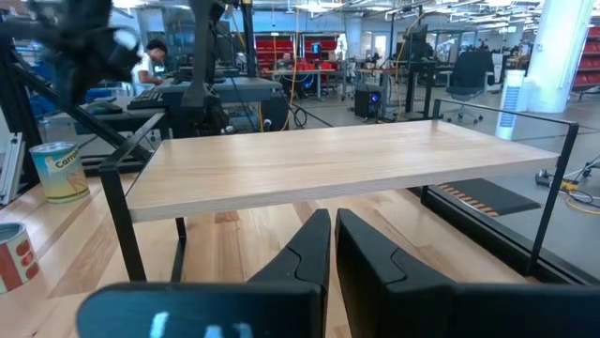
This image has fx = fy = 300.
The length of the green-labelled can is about 0.117 metres.
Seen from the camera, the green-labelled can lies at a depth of 0.558 metres.
